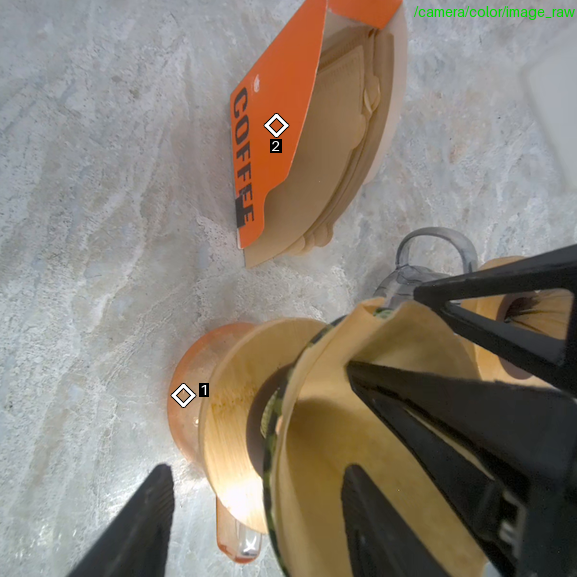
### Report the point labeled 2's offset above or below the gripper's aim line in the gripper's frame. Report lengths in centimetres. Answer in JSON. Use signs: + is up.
{"up_cm": 8.6}

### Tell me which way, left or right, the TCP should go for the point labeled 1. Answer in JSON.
{"value": "left"}

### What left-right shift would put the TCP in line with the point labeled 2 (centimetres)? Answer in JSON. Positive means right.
{"right_cm": 1.2}

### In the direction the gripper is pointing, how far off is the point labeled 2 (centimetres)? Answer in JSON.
{"value_cm": 15.4}

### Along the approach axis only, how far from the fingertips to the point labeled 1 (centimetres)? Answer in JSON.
{"value_cm": 11.9}

